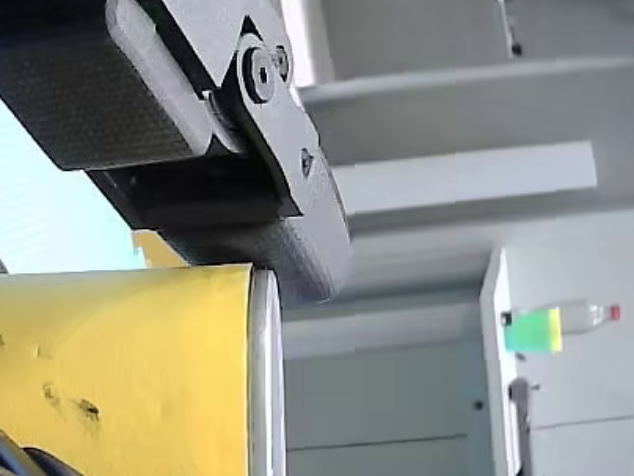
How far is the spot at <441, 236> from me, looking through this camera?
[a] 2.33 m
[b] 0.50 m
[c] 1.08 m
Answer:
a
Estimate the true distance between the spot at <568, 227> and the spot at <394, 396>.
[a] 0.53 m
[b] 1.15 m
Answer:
a
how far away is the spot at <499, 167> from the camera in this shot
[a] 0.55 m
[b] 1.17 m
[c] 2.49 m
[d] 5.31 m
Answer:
c
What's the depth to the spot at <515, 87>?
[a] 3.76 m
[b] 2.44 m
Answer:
b
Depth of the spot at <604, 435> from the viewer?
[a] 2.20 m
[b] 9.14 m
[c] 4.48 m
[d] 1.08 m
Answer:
a
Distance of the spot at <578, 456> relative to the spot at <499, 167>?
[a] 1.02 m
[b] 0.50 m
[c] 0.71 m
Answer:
c
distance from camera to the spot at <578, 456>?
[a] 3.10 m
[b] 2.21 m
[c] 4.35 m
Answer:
b
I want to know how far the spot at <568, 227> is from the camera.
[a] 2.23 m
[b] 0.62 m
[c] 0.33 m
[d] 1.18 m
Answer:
a
